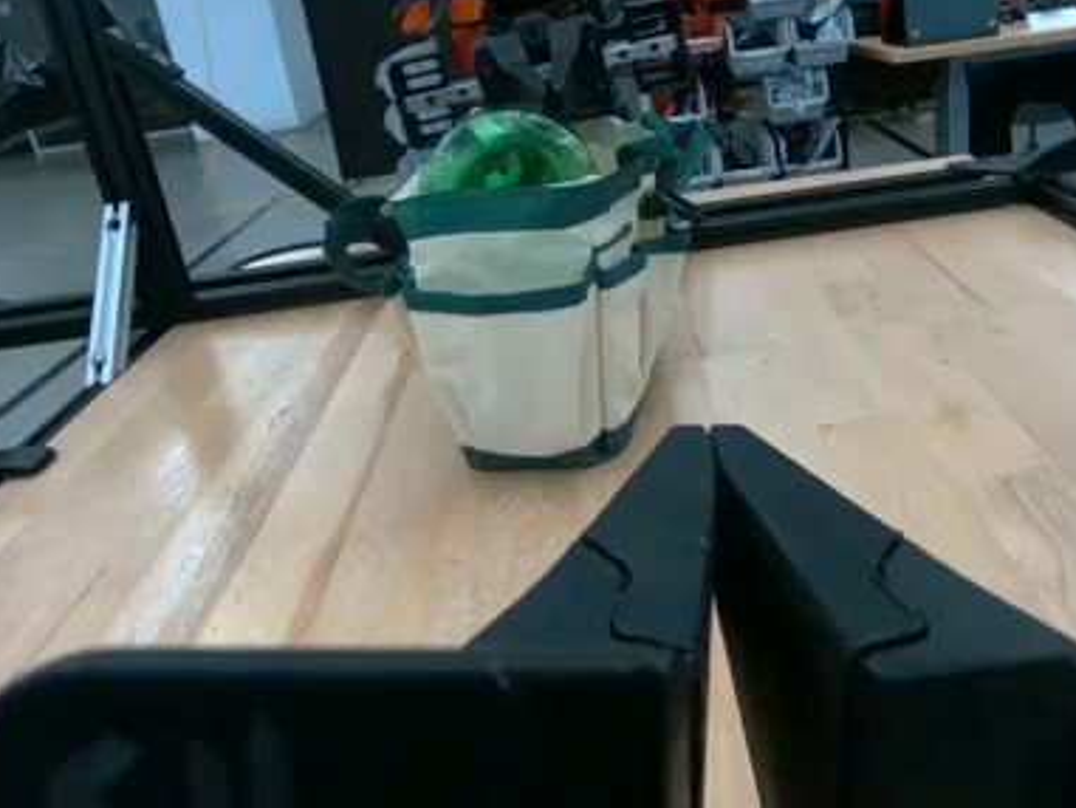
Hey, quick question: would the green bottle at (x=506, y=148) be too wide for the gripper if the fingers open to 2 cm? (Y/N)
Y

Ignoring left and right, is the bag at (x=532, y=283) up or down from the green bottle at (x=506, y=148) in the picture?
Down

